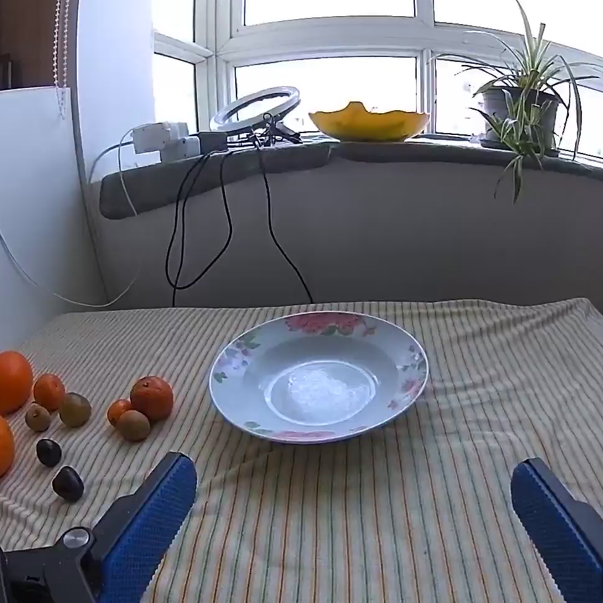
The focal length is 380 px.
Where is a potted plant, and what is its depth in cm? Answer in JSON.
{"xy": [521, 97], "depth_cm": 38.4}
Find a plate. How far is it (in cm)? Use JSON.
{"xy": [311, 376], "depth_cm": 34.2}
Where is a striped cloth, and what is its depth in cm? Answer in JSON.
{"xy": [366, 586], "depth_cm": 17.9}
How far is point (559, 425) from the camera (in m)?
0.276
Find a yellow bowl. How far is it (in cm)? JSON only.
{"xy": [353, 122], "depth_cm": 48.5}
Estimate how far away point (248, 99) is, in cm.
89.1
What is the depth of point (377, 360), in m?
0.345
